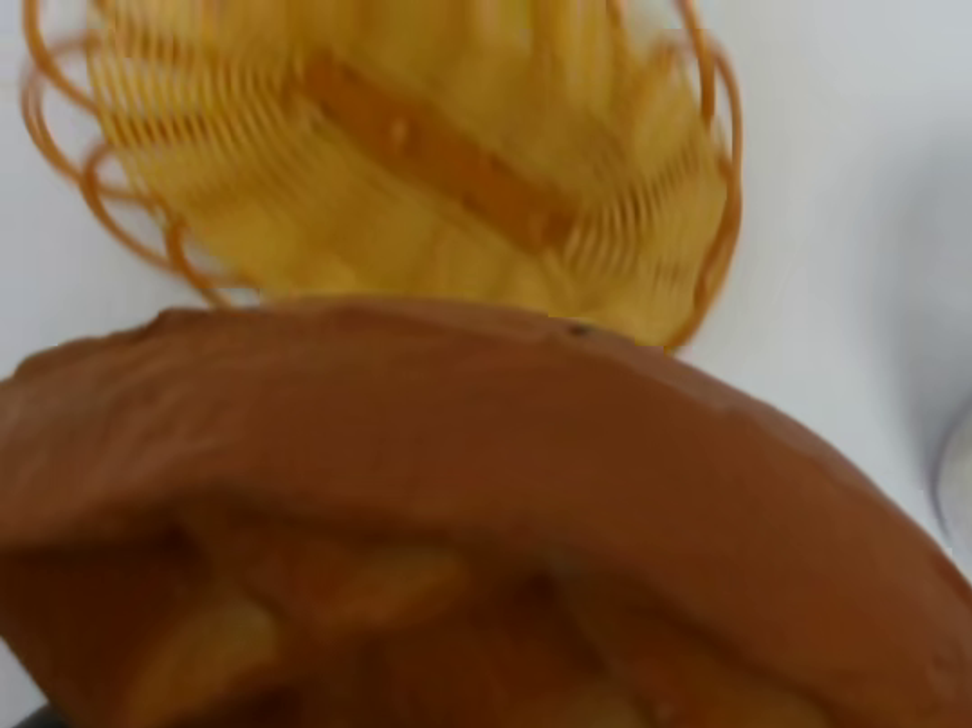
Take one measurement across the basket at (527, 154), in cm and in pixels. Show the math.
Real size ~ 18.1 cm
Opposite edges: (64, 173), (740, 173)
Size in pixels = 740 - 64 = 676 px
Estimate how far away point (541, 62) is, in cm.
24.8
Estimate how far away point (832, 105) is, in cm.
27.6
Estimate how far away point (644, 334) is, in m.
0.27
